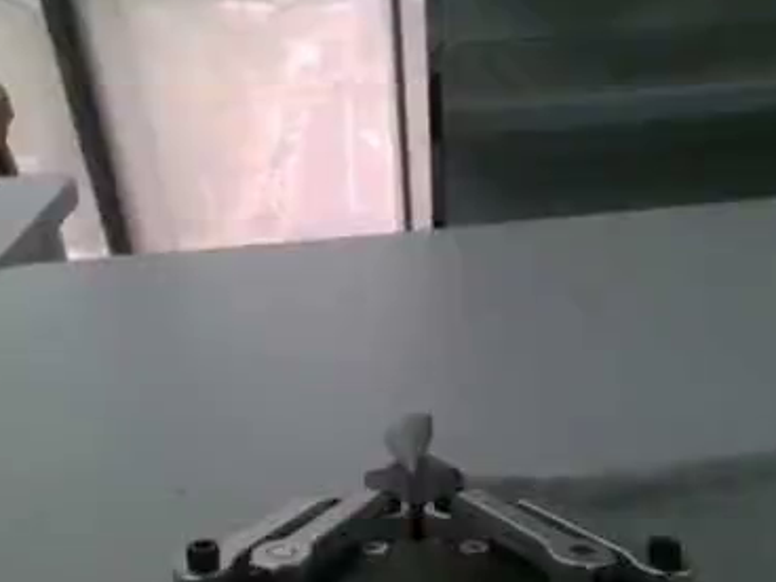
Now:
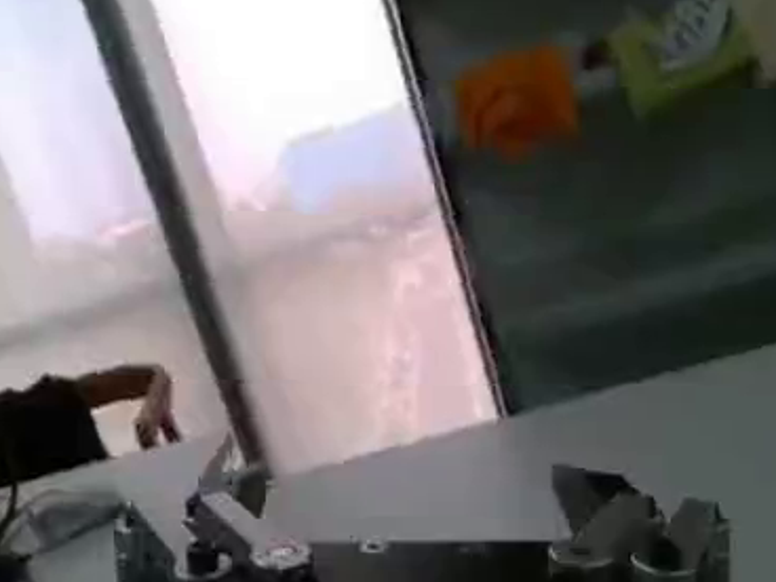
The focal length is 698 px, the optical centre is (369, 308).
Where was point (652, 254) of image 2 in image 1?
[625, 60]
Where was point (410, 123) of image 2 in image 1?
out of view
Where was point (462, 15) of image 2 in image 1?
out of view
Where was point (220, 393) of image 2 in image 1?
[75, 132]
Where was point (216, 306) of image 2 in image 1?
[78, 20]
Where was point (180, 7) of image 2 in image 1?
out of view
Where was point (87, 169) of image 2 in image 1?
out of view
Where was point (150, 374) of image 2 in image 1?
out of view
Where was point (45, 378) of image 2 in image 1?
out of view
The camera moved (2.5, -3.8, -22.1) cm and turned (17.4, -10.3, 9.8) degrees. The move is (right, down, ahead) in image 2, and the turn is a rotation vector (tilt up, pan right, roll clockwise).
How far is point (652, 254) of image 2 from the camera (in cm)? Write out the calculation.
Match in image 1: (625, 60)
Lens distortion: small
Without the rotation = (625, 60) rotated by (-17.4, 10.3, -9.8) degrees = (725, 221)
Parallax in x = 725 - 652 = 73 px
Pixels from centre = 725 - 369 = 356 px
Depth = (focal length · move right - pixels from centre · move ahead) / parallax = (698 · 2.5 - 356 · (-22.1)) / 73 = (1745 - (-7867.6)) / 73 = 9612.6 / 73 = 131.7 cm
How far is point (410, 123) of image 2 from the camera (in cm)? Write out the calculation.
Match in image 1: out of view, so can't triangulate
Depth by eye ≈ 168.1 cm
